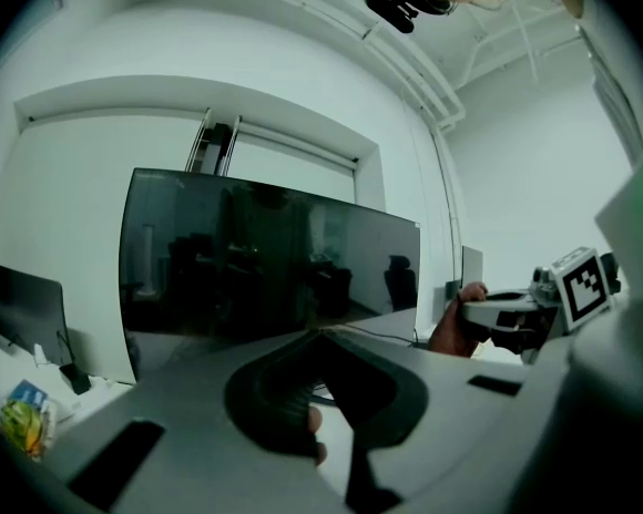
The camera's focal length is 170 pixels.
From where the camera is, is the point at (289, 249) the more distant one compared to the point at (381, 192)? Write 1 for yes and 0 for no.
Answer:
0
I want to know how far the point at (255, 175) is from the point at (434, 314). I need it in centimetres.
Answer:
138.0 cm
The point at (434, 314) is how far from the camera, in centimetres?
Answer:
102.7 cm
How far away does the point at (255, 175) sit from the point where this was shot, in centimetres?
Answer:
66.0 cm
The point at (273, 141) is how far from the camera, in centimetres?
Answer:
70.0 cm
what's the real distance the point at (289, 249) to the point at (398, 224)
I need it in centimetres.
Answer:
28.1 cm
